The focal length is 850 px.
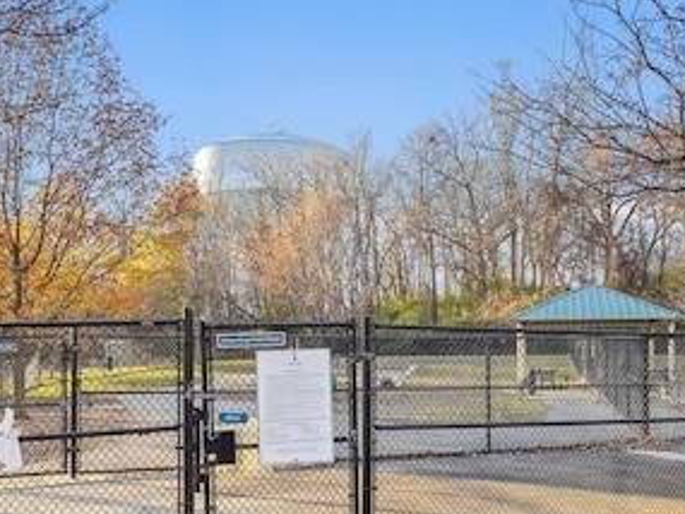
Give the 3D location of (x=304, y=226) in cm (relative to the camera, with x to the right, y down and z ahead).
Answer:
(-151, -120, 3661)

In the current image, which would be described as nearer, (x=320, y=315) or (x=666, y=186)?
(x=666, y=186)

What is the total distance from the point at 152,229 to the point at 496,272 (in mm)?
30369

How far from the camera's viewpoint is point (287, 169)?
49.6 metres

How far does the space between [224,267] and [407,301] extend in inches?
398

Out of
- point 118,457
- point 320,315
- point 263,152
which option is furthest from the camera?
point 263,152

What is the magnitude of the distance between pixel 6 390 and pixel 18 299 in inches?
76.5

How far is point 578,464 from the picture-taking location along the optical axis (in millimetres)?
11849

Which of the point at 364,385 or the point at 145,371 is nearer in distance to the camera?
the point at 364,385

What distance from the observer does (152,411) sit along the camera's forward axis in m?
17.6

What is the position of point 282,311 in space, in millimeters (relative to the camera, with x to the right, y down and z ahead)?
(-2484, 2377, 37046)

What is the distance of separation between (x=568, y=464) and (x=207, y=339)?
7205 mm

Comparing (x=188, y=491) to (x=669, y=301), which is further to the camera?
(x=669, y=301)

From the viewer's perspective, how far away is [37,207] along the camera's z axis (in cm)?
1668

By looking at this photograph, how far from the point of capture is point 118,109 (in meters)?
16.7

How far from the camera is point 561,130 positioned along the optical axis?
6420 mm

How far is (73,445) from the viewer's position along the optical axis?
1165 cm

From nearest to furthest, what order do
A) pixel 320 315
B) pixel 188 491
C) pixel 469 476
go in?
pixel 188 491 < pixel 469 476 < pixel 320 315

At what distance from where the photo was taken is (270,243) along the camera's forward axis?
3816cm

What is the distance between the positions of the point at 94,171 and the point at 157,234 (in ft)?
5.07

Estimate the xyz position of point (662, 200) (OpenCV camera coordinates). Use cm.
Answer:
(288, -51, 744)

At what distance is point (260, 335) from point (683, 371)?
2162 centimetres

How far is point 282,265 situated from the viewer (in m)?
35.8
